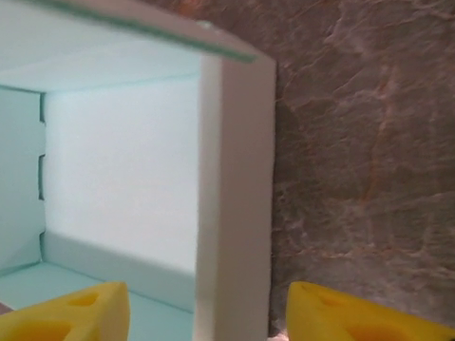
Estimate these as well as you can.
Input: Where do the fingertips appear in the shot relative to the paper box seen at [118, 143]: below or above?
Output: below
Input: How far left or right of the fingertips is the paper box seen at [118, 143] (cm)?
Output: 4.3 cm to the left
